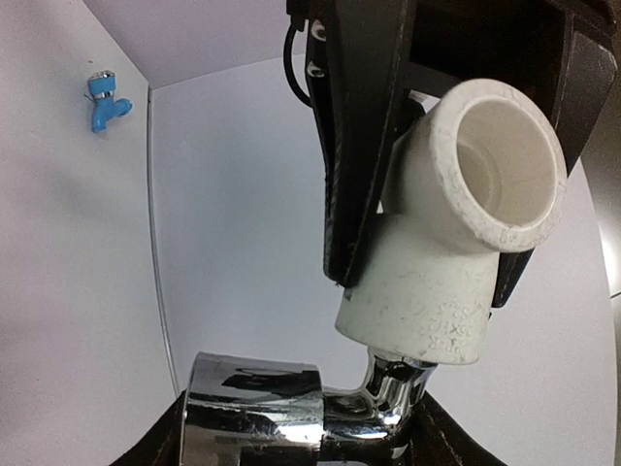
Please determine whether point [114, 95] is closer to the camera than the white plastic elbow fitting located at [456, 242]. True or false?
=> false
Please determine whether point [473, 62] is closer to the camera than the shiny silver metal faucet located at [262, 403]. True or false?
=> false
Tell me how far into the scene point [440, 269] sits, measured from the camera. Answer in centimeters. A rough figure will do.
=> Its depth is about 6 cm.
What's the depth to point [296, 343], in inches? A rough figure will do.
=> Somewhere near 21 in.
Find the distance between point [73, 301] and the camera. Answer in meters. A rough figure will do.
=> Somewhere near 0.30 m.
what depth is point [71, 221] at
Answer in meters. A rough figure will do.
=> Approximately 0.32 m.
